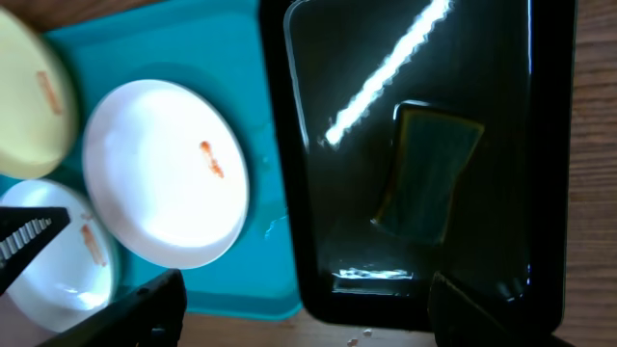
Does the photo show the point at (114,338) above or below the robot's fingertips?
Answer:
below
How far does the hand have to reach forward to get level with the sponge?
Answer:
approx. 149 millimetres
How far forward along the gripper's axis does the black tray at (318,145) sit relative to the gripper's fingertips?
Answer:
approx. 179 millimetres
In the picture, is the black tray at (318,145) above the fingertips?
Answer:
yes
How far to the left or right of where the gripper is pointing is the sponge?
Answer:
95 millimetres to the right
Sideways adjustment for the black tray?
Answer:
10 millimetres to the right
